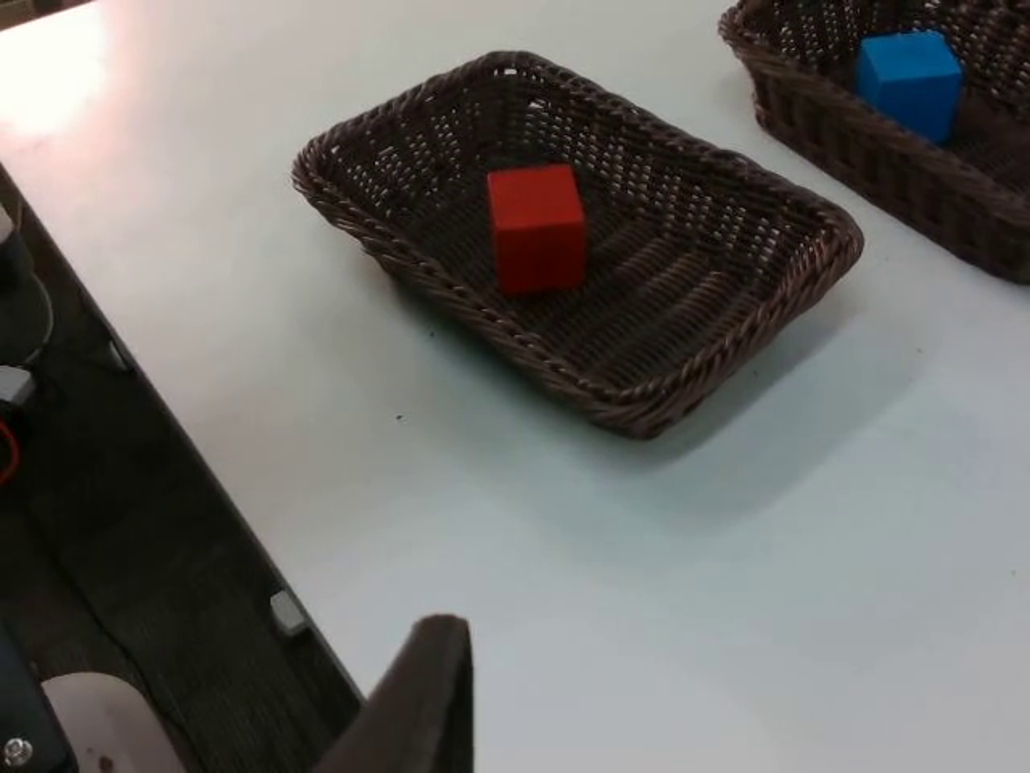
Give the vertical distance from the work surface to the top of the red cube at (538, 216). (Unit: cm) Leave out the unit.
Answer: 5.9
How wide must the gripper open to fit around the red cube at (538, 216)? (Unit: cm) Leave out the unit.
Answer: 4.9
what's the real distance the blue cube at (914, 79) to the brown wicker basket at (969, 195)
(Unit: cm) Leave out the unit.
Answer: 10.7
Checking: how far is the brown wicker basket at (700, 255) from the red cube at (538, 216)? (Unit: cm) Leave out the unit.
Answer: 10.9
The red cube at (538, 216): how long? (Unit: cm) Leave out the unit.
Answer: 6.9
